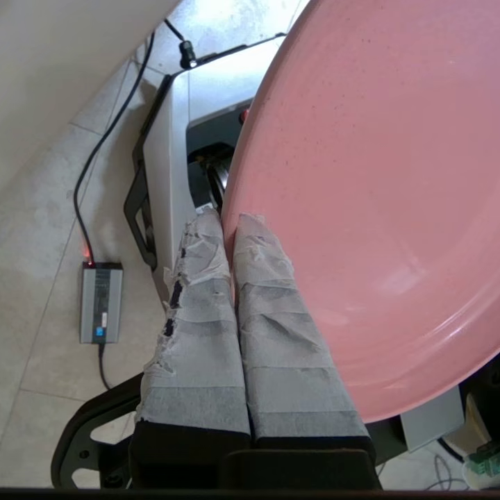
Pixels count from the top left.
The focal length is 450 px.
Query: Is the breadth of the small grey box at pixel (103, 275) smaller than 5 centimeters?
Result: No.
